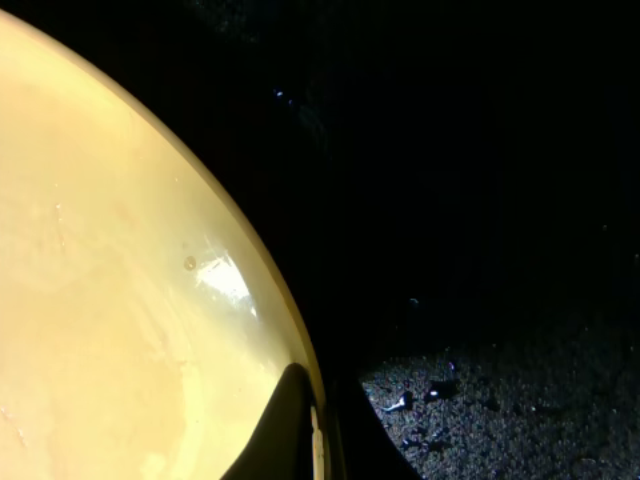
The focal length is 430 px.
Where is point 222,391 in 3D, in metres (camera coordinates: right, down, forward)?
(-0.023, 0.035, 0.098)

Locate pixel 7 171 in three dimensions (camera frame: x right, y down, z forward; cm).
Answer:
(-6.8, -1.5, 9.1)

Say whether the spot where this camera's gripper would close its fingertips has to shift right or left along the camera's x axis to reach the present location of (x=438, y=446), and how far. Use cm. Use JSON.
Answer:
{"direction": "right", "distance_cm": 3.1}

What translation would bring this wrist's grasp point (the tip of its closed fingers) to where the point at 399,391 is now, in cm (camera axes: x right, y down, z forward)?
(2.1, 0.0, 0.5)

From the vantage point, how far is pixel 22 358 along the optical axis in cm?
10.5

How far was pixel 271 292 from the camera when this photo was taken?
89 millimetres

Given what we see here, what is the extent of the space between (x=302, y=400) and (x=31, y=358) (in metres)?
0.07

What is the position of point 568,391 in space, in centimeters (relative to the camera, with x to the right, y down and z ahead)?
(5.3, 3.3, 9.4)

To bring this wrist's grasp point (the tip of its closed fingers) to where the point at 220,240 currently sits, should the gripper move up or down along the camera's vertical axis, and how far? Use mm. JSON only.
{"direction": "up", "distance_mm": 34}

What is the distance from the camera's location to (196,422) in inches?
4.03

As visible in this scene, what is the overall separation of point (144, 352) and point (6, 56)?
68 millimetres

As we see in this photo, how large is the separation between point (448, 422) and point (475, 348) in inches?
0.78

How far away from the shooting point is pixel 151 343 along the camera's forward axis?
98mm

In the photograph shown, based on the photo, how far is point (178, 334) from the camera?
95 mm

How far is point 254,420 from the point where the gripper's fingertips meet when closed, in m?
0.01

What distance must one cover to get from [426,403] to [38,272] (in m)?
0.10

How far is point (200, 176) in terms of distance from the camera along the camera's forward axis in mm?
85

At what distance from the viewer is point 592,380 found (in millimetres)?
93

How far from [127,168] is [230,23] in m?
0.04

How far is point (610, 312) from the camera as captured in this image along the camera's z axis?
0.09m

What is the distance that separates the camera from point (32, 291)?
9.9 centimetres
